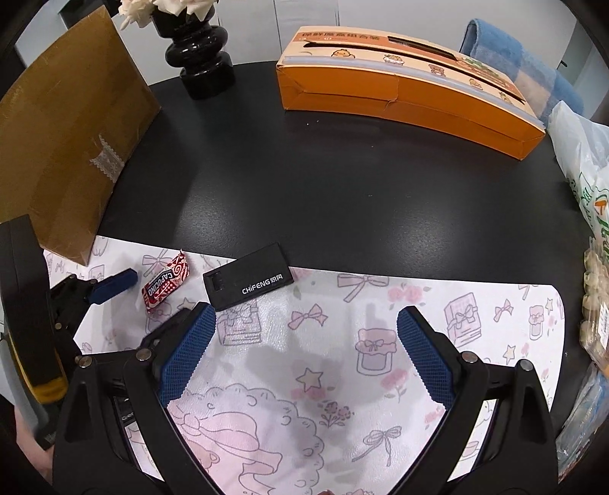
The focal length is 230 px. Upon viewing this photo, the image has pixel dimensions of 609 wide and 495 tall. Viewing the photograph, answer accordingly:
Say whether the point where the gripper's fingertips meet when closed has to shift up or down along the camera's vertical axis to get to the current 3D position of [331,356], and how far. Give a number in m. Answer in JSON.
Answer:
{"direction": "down", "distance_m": 0.048}

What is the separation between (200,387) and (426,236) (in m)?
0.232

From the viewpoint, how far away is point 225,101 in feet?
0.882

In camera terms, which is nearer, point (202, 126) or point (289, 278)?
point (289, 278)

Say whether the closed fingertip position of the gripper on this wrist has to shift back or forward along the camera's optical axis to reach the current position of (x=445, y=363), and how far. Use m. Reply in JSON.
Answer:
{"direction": "back", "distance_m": 0.063}

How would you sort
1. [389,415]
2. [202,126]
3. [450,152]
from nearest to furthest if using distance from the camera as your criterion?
[389,415] → [450,152] → [202,126]

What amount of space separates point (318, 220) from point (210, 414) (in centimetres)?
19.2

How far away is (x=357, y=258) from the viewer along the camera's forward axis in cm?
18.4

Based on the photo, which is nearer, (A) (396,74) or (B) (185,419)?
(B) (185,419)

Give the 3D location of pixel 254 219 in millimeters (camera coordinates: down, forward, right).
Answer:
(-20, 201, -44)

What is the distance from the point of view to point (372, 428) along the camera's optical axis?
135 mm

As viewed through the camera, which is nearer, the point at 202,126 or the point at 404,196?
the point at 404,196

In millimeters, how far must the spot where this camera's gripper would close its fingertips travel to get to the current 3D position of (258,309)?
61

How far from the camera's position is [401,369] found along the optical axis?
151 mm

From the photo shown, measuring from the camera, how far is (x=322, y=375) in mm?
155

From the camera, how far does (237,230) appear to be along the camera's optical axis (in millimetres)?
199

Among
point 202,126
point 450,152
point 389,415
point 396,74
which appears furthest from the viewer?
point 202,126

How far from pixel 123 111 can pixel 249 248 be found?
27.0cm

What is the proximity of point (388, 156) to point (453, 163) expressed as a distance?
80mm

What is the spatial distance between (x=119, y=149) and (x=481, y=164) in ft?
1.512

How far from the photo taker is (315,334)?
0.544ft

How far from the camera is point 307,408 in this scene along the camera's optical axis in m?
0.146

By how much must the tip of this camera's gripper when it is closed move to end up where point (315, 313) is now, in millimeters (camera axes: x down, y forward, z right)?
(17, 42, 6)

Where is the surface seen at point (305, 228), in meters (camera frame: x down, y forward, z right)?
(-0.011, 0.195, 0.000)

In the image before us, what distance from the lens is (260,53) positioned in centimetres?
29.3

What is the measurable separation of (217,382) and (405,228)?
8.02 inches

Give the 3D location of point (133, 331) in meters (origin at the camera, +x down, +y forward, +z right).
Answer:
(0.087, 0.171, -0.167)
